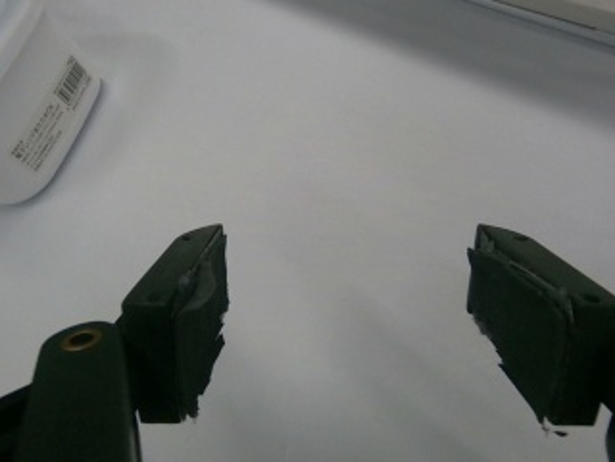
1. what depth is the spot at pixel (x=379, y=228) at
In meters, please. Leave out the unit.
0.178
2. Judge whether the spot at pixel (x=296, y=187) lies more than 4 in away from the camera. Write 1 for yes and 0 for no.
1
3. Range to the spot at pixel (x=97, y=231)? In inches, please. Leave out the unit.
8.6
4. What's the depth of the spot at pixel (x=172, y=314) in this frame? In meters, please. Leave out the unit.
0.071
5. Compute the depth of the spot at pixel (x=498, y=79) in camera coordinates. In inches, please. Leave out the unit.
7.6
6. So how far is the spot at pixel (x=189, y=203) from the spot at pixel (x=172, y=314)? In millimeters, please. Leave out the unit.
146
